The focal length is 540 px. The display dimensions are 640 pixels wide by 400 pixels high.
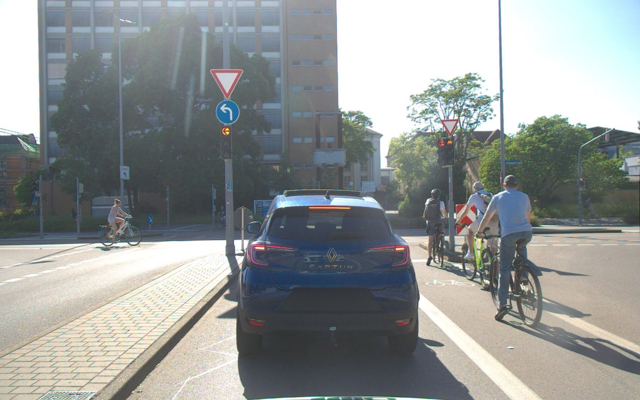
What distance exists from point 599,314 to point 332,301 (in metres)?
4.42

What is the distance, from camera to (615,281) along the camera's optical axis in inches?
399

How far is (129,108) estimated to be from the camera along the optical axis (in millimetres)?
50300

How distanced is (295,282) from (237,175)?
5117 centimetres

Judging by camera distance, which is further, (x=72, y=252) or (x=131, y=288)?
(x=72, y=252)

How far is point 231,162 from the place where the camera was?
52.4m

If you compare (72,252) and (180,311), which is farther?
(72,252)

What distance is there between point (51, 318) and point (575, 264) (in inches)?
433

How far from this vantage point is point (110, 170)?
5125 centimetres

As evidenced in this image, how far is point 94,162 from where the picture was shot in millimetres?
52221

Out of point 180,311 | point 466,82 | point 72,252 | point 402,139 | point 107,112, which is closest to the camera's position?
point 180,311

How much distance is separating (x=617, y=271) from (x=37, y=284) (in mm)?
11777

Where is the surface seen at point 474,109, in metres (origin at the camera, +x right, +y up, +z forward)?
(17.87, 9.97, 64.57)

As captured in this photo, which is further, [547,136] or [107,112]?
[107,112]

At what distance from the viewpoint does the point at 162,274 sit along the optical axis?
1103 cm

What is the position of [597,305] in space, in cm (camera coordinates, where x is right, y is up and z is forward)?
(400, -152, 792)

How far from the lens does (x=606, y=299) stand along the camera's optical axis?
8.34m

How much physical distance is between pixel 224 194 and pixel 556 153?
98.9 ft

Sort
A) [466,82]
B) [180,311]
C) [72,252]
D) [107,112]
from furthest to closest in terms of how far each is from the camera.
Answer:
1. [466,82]
2. [107,112]
3. [72,252]
4. [180,311]

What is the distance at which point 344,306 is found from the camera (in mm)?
4840

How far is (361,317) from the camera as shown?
4765 mm

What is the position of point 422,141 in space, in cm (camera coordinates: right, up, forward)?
(1432, 774, 7917)

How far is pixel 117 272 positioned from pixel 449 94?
5901cm
